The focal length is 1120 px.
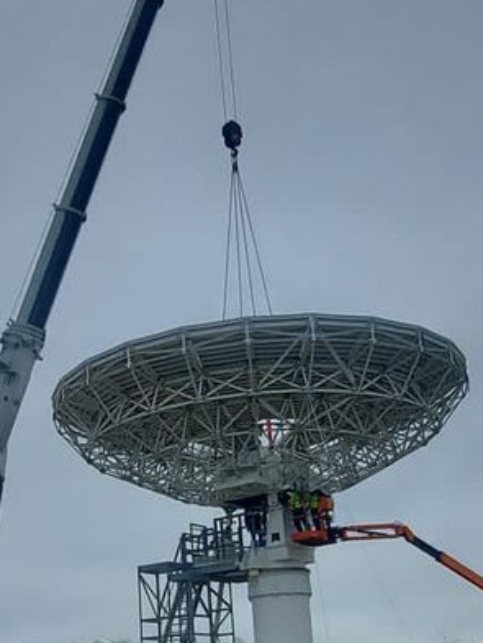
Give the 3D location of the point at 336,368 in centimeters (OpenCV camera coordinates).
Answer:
(259, 132, 3153)

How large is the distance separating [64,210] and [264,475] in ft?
34.6

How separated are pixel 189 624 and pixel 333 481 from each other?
34.0 feet

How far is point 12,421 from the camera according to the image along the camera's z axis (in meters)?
34.3

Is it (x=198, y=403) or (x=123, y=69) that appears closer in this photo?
(x=198, y=403)

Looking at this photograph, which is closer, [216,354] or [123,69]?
[216,354]

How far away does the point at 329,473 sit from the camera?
1384 inches

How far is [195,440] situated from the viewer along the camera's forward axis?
1335 inches

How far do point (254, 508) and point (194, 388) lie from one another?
5.33 m

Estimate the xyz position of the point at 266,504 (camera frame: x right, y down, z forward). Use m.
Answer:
(0.72, 5.60, 34.69)

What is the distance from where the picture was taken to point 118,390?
33.0 meters

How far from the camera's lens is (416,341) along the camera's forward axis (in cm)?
3212

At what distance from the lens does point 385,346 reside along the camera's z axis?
1241 inches

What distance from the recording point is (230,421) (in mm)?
33390

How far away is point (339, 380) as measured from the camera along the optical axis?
31.9 m

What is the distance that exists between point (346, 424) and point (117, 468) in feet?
25.0

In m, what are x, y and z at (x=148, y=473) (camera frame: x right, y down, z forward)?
(-3.02, 4.91, 36.15)

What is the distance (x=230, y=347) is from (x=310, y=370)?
7.59 feet

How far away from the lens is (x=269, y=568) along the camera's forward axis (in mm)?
34169

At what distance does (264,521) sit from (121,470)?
490cm

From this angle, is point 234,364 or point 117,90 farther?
point 117,90
